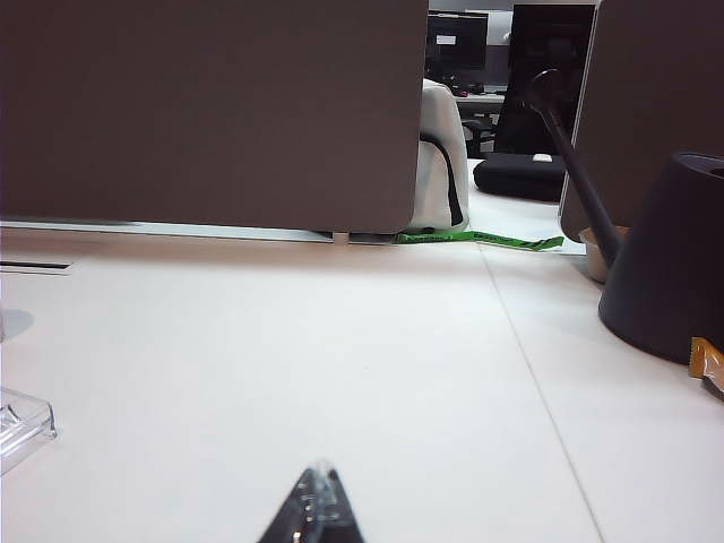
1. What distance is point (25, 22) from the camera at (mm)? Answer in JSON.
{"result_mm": 628}
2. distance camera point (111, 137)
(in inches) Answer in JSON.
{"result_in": 26.9}
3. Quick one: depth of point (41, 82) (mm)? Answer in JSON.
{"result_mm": 657}
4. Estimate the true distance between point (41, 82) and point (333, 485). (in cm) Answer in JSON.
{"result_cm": 63.9}
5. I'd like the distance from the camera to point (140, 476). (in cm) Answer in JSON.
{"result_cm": 32.4}
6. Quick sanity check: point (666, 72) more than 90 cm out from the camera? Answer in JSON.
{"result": false}
